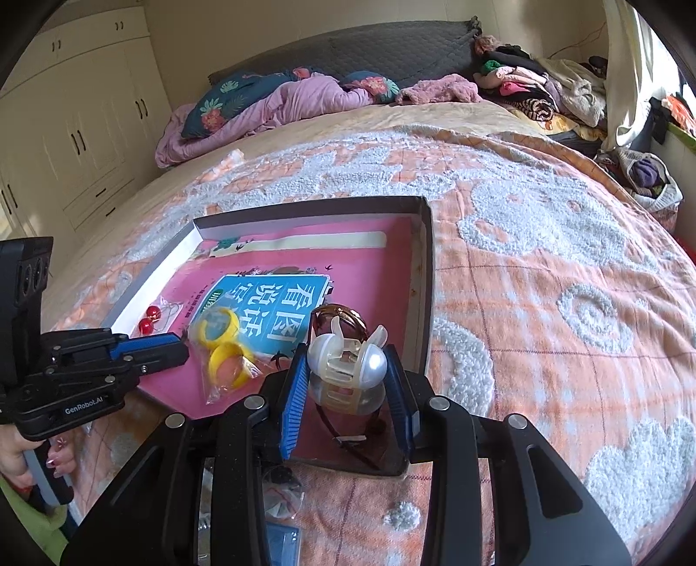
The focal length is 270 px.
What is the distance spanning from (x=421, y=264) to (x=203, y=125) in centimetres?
148.4

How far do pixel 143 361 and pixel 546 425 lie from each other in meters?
0.241

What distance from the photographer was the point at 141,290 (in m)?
0.242

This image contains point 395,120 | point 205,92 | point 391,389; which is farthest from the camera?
point 205,92

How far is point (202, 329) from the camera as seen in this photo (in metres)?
0.188

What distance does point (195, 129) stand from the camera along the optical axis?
1108 mm

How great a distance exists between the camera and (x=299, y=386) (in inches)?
3.62

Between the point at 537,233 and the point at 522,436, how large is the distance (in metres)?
0.239

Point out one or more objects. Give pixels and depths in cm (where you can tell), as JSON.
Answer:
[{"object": "shallow box lid", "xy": [429, 270], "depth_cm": 16.5}, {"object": "wardrobe", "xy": [78, 130]}, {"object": "gold clasp", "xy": [343, 315], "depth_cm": 15.6}]

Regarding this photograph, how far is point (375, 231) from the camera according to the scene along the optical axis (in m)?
0.259

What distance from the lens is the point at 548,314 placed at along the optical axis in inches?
5.83

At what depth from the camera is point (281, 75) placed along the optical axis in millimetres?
1210

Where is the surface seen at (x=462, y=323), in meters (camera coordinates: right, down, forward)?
(0.077, 0.025, 0.164)

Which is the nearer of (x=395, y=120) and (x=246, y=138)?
(x=395, y=120)

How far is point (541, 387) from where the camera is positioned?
114mm

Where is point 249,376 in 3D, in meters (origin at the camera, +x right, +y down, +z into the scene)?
(-0.064, 0.060, 0.162)

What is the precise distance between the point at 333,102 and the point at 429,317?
4.471 feet

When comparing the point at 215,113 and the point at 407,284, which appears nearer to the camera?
the point at 407,284
